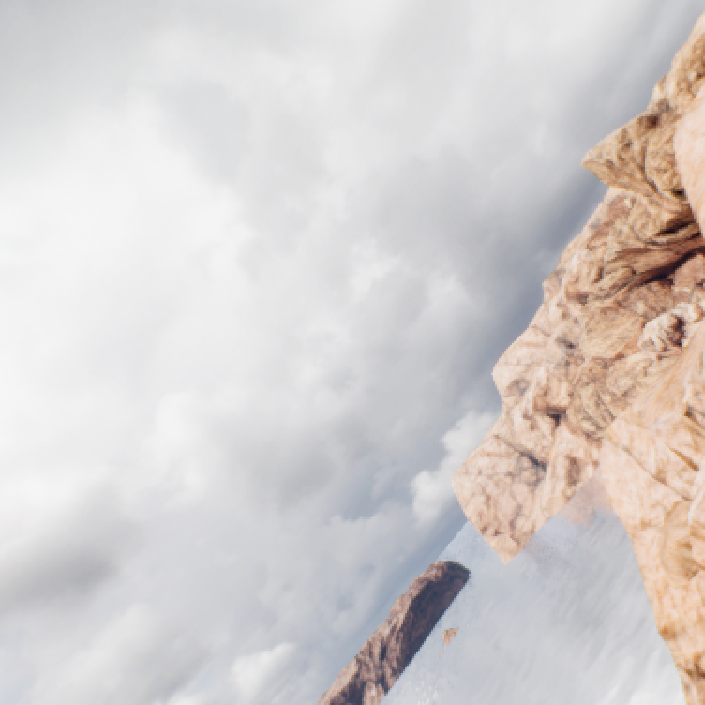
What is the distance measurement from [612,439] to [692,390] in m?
12.0

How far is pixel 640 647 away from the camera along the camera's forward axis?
58.3 m

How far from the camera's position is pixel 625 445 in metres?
38.5

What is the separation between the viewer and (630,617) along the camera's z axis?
65.6 metres

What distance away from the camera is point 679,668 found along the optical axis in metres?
36.8

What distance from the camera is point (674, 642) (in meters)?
37.5

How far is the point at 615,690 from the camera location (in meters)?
56.4

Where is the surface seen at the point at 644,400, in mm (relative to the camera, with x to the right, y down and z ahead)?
(17650, 2998, 34605)

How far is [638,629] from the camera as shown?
61.8m

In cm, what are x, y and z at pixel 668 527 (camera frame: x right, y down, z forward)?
(1970, 1094, 3506)

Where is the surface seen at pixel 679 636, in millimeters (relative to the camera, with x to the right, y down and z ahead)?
(21872, 18929, 37074)

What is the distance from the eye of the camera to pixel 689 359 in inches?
1267

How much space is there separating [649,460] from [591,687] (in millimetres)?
40057

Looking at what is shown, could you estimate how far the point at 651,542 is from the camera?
38.0m
